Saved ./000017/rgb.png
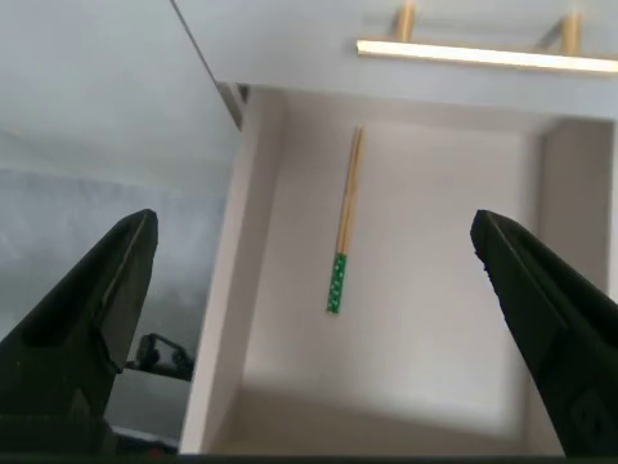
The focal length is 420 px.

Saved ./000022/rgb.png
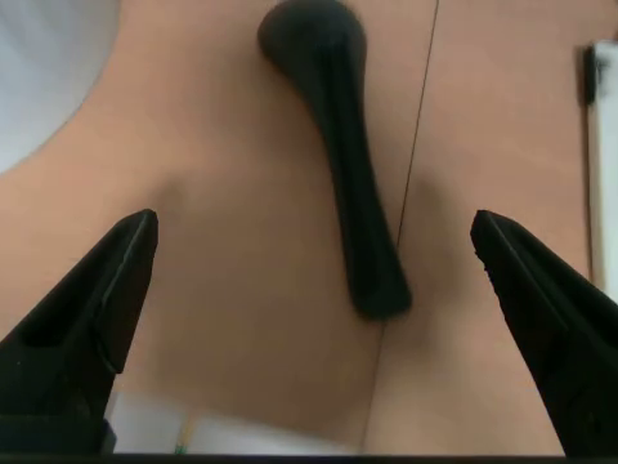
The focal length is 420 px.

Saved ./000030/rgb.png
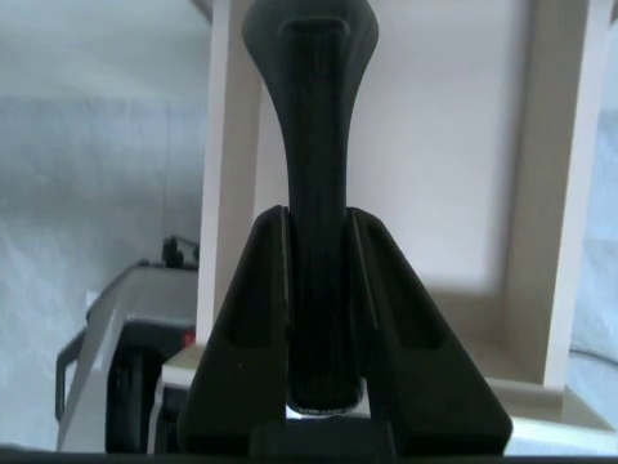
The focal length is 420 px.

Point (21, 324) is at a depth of 108 cm.
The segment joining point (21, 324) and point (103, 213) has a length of 40 cm.
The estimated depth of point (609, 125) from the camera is 79 cm.
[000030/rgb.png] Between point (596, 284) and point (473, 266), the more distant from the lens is point (596, 284).
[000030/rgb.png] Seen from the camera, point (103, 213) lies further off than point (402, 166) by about 47 cm.
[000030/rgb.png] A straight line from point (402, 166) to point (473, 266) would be 15 cm long.
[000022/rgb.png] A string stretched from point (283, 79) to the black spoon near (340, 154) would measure 5 cm.
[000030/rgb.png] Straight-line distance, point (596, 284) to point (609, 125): 30 cm.
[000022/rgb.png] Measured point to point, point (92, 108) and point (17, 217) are 5 cm apart.
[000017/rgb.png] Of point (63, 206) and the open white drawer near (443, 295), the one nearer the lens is the open white drawer near (443, 295).
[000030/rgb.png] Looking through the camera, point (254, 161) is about 53 cm away.
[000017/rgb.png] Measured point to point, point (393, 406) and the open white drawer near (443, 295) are 14 cm apart.
